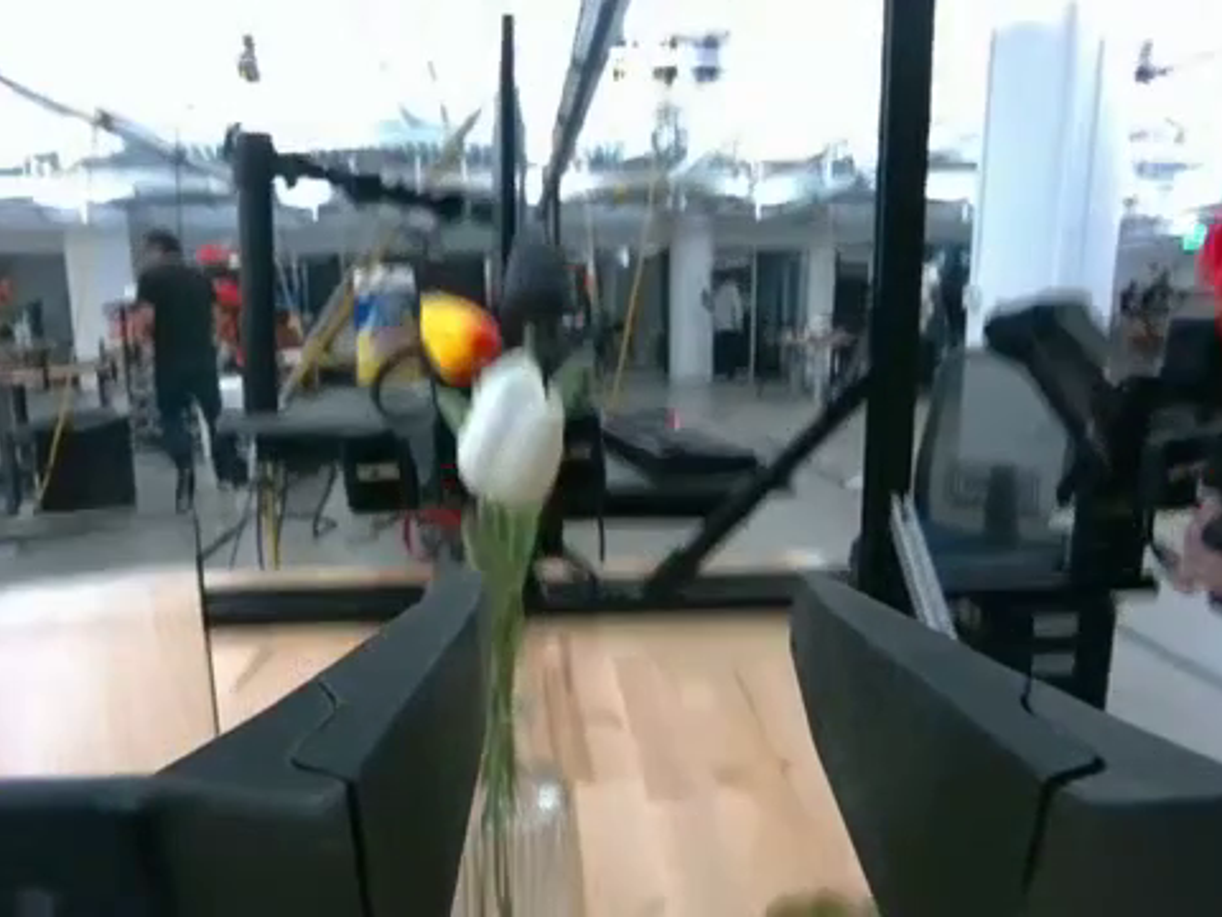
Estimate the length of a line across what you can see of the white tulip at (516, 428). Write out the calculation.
True size ≈ 3.2 cm
Opposite edges: (465, 422), (561, 434)
Size in pixels = √((561 - 465)² + (434 - 422)²) = 97 px
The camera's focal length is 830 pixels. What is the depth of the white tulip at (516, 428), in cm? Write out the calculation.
Distance from the camera = focal length × true size / size in pixels = 830 × 3.2 / 97 = 27.4 cm
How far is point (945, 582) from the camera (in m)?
0.834
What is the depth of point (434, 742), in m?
0.077
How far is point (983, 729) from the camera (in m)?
0.065
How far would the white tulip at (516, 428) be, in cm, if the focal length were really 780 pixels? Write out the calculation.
Distance from the camera = focal length × true size / size in pixels = 780 × 3.2 / 97 = 25.7 cm
